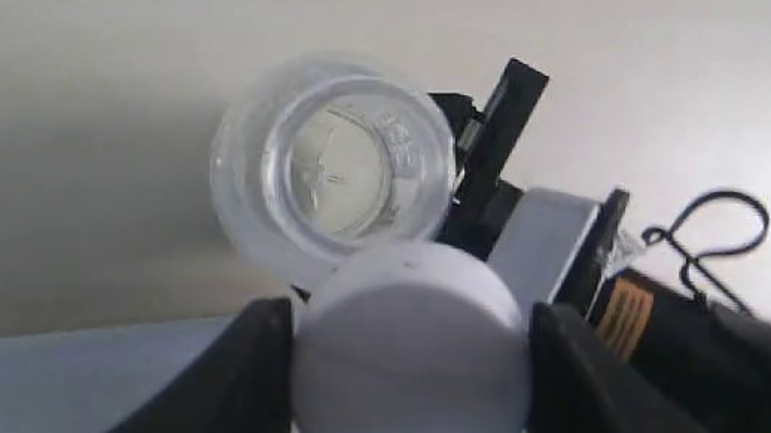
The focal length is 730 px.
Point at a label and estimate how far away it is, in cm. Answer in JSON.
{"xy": [625, 317], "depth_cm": 26.1}
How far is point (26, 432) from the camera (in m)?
0.31
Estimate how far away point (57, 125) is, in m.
0.32
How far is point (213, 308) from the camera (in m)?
0.34
